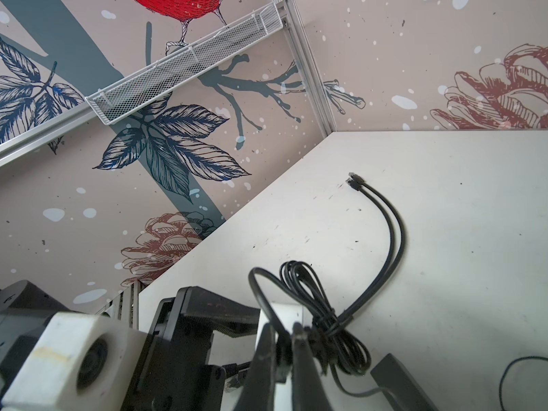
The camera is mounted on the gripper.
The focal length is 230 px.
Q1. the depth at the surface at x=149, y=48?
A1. 53.6 cm.

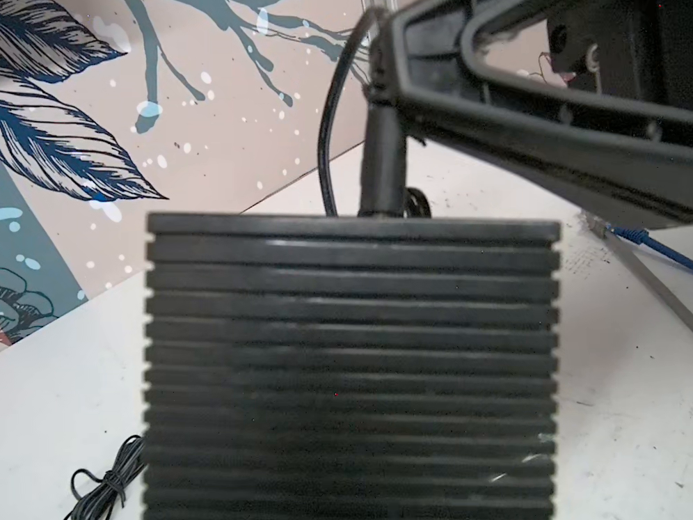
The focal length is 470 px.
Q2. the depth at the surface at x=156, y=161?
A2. 60.0 cm.

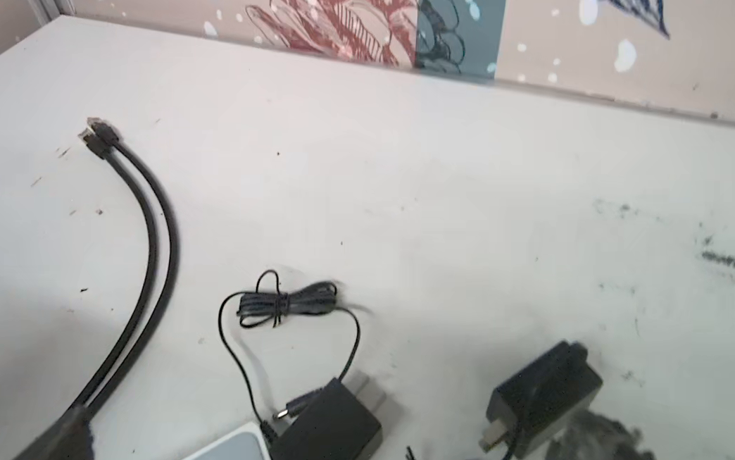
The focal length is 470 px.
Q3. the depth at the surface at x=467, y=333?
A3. 31.3 cm.

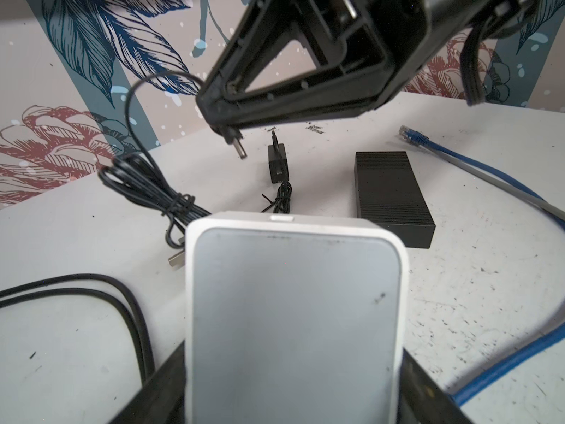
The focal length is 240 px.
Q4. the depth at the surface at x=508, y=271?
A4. 20.1 cm.

